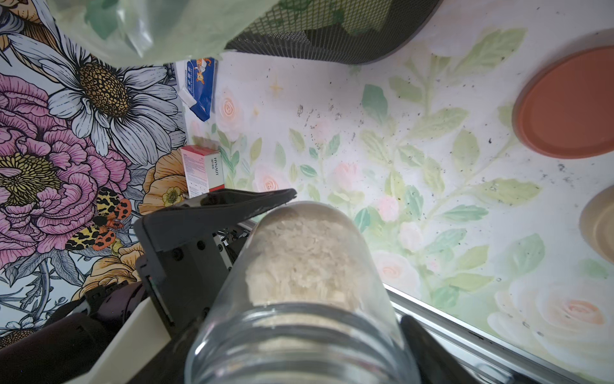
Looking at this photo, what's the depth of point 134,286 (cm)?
18.1 cm

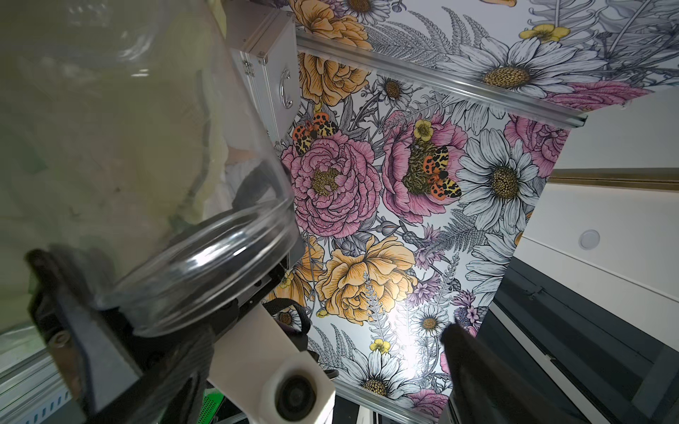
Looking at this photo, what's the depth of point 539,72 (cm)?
56.4 cm

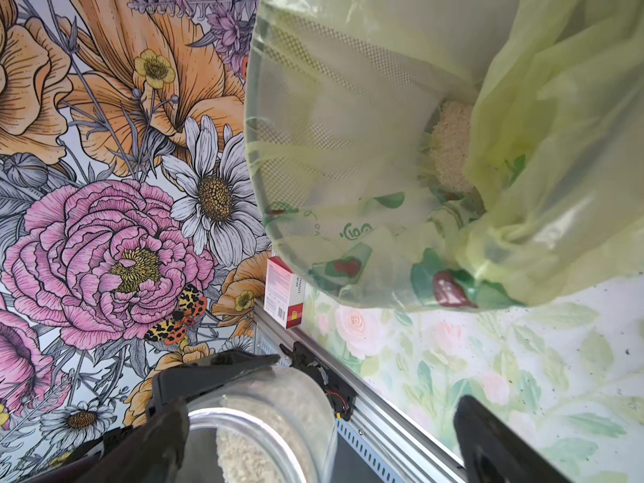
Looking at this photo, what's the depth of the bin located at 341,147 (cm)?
27.5 cm

